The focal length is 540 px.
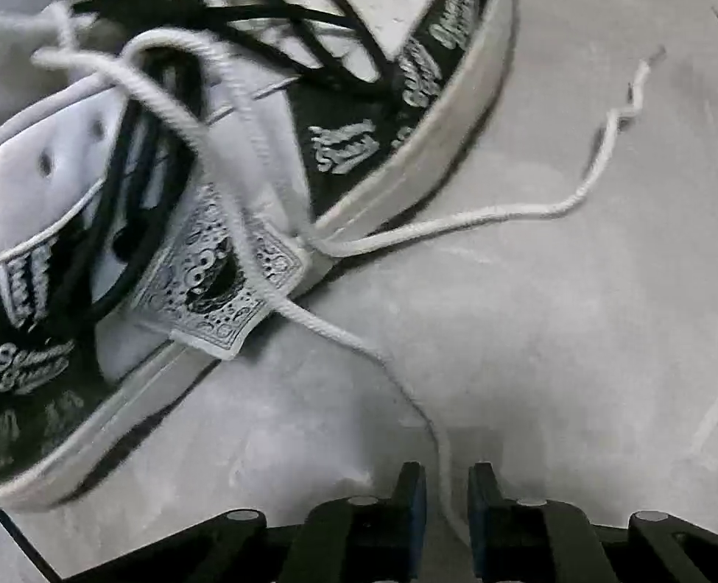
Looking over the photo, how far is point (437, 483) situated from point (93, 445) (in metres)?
0.113

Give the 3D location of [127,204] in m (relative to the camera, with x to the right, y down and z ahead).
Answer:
(-0.057, -0.022, 0.125)

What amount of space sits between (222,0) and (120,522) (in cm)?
17.9

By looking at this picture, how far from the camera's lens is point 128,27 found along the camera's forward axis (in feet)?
0.414

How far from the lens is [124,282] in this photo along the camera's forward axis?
0.133 metres

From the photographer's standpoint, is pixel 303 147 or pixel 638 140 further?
pixel 638 140

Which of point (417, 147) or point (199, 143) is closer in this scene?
point (199, 143)

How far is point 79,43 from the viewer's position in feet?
0.412

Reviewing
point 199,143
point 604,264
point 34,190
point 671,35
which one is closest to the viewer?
point 34,190

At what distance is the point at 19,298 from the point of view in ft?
0.343

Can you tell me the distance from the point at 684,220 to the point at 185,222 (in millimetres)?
175

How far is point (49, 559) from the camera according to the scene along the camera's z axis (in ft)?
0.587

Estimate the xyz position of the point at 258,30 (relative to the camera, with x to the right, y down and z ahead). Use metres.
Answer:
(-0.031, -0.075, 0.143)

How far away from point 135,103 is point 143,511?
0.140 metres

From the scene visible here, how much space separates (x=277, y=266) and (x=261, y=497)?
0.258 ft

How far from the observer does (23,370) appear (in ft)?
0.377

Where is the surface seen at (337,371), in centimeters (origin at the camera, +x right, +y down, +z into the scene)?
(-0.7, 2.7, 18.5)

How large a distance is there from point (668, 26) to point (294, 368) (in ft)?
0.756

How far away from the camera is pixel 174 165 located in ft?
0.433

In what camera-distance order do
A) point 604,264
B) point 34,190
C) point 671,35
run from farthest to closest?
point 671,35, point 604,264, point 34,190

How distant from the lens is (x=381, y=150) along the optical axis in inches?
6.64

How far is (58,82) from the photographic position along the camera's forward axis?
5.19 inches
